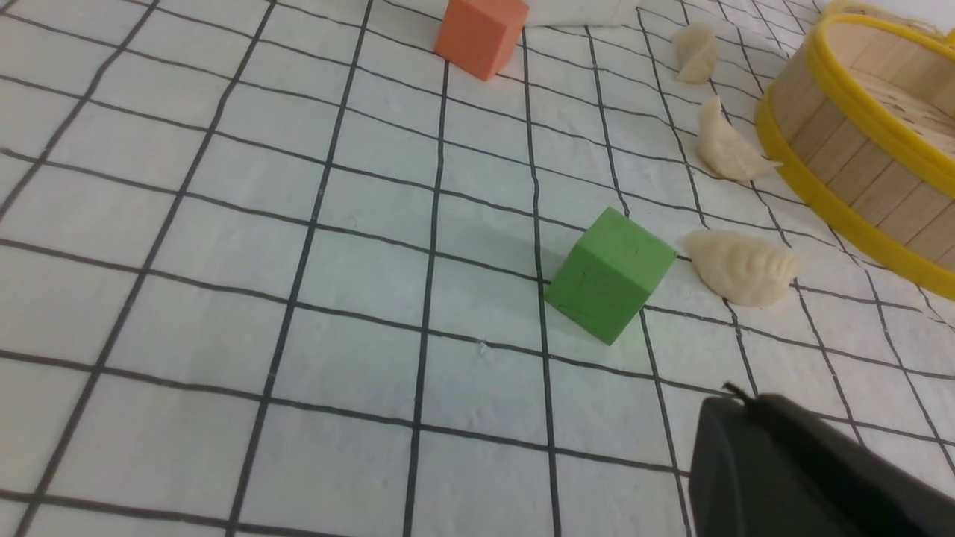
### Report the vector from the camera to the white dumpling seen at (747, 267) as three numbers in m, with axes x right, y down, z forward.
[0.125, -0.004, 0.319]

